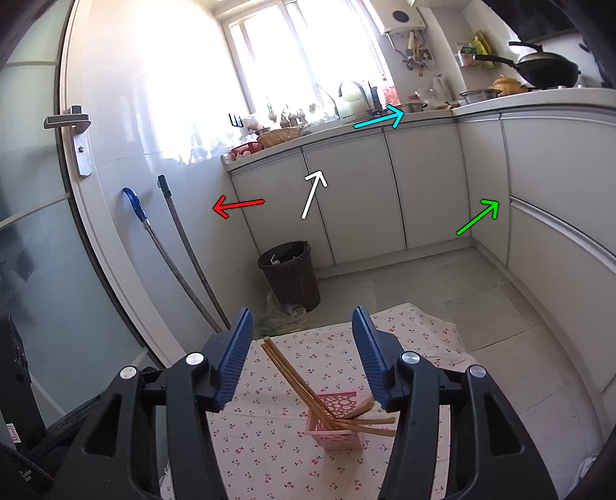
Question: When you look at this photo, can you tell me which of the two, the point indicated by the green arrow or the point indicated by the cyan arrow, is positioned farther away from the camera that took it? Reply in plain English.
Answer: I'd go with the point indicated by the cyan arrow.

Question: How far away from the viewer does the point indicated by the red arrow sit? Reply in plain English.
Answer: It's about 99.9 centimetres away.

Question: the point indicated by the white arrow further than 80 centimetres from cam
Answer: yes

